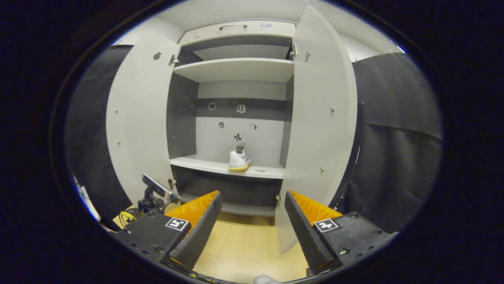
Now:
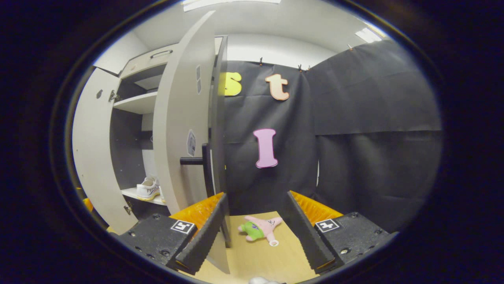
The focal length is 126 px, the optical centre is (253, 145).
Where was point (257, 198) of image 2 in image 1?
hidden
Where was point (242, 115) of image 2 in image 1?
hidden
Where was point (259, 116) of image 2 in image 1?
hidden
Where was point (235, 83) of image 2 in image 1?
hidden
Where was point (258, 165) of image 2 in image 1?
hidden
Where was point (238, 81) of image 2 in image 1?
hidden
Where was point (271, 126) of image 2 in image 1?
hidden
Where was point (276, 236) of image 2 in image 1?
hidden
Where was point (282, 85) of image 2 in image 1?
hidden
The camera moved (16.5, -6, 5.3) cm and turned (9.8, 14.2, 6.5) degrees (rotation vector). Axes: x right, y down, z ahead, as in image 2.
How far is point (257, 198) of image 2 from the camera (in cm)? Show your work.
Match in image 1: hidden, so can't triangulate
Depth by eye: about 93.1 cm
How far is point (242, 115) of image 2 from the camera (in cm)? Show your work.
Match in image 1: hidden, so can't triangulate
Depth by eye: about 91.0 cm
